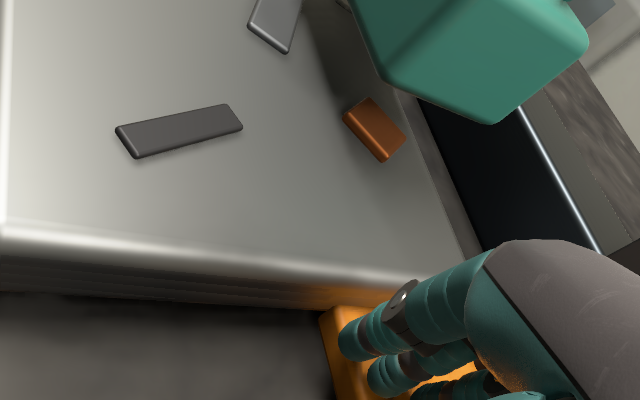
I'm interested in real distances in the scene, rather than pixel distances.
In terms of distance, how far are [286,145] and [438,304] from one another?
103 mm

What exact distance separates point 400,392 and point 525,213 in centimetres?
15.8

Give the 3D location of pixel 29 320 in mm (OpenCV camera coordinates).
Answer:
(-79, 33, 161)

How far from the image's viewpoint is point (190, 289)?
7.15 inches

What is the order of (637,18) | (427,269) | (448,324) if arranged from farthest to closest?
(637,18)
(427,269)
(448,324)

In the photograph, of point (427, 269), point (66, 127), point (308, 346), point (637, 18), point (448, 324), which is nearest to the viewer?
point (448, 324)

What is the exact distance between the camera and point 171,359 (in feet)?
0.59

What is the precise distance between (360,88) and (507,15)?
0.09m

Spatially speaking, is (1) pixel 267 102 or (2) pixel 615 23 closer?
(1) pixel 267 102

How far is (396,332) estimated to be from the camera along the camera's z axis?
16.5 centimetres

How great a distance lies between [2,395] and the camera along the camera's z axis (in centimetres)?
14.7

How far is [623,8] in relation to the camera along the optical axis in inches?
83.02

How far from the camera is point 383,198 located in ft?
0.82

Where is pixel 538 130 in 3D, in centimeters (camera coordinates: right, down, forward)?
(12.2, -3.9, 33.0)

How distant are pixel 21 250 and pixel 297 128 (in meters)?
0.12

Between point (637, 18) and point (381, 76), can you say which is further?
point (637, 18)

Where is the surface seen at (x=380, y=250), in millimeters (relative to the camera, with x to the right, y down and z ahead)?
(23, 19, 227)

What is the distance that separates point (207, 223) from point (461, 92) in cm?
12.7

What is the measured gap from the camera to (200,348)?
0.623ft

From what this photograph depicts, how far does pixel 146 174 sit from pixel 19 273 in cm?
4.4

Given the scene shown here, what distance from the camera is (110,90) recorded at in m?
0.19

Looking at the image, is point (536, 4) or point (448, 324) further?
point (536, 4)

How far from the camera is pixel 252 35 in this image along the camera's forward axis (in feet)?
0.84
